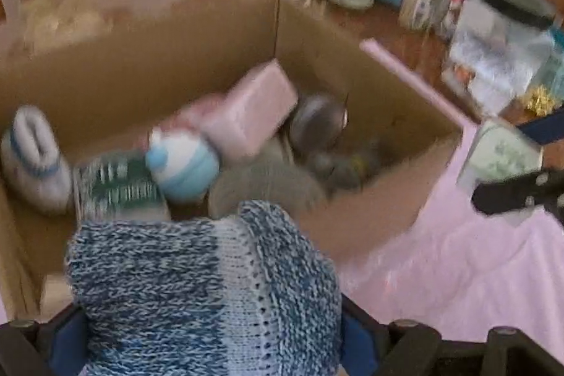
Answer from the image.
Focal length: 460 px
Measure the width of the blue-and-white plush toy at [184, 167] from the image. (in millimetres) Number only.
49
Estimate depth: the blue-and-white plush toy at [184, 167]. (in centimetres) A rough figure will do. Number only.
30
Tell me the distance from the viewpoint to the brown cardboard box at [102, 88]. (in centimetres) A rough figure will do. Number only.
36
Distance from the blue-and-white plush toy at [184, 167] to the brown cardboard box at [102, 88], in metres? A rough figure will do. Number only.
0.12
